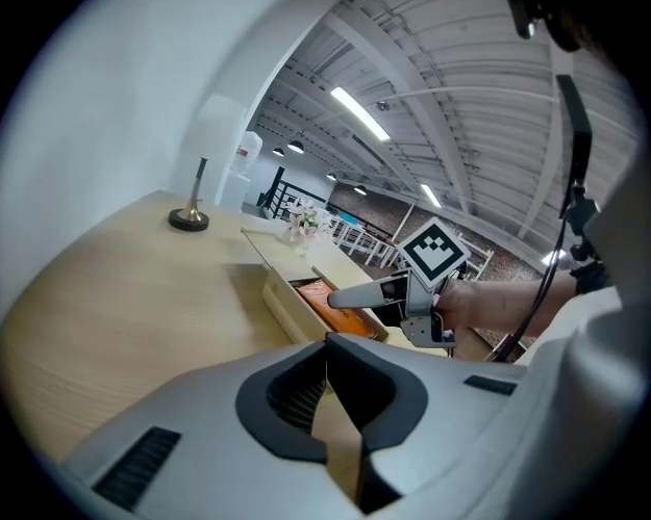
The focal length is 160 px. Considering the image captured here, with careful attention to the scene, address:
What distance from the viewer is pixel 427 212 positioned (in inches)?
163.76

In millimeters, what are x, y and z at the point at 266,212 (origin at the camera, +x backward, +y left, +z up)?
(-3695, 1480, 1187)

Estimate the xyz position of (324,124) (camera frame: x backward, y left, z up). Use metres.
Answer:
(-3.271, 0.020, 3.471)

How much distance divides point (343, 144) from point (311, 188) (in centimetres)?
183.8

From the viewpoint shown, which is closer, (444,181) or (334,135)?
(444,181)

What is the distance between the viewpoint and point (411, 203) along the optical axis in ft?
14.47

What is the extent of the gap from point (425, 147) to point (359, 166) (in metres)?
2.45

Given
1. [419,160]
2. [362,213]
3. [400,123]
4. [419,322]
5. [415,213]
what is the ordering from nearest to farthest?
1. [419,322]
2. [400,123]
3. [419,160]
4. [415,213]
5. [362,213]

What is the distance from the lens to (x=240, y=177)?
133.3 cm

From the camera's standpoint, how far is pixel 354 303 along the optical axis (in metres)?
0.21

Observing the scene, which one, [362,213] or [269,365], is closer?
[269,365]

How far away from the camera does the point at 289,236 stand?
0.54 metres

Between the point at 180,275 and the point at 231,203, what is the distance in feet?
4.88

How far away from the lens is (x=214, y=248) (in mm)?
367

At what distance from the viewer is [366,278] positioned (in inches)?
28.08

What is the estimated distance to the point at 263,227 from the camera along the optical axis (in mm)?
675

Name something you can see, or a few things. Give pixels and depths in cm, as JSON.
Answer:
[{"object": "container", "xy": [286, 297], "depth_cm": 25.5}, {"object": "pack", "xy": [344, 318], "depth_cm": 24.5}]

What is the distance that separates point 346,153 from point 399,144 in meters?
1.92
